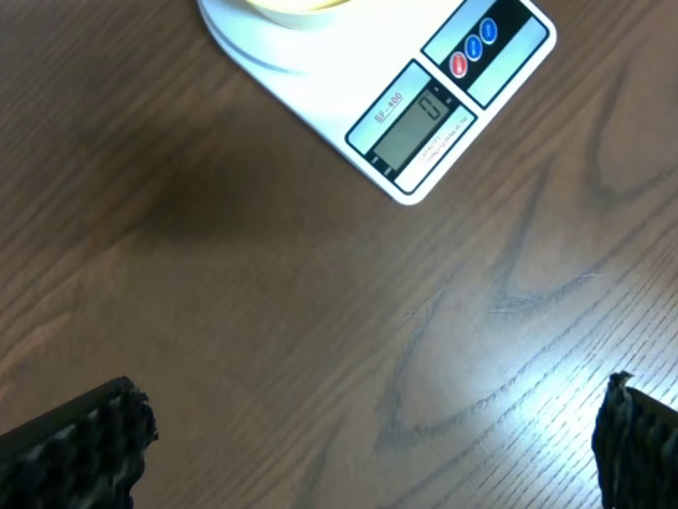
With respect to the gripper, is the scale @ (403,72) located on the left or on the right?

Right.

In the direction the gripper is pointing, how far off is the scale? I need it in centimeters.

24.2 cm.

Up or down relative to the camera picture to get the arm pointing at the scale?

Up.

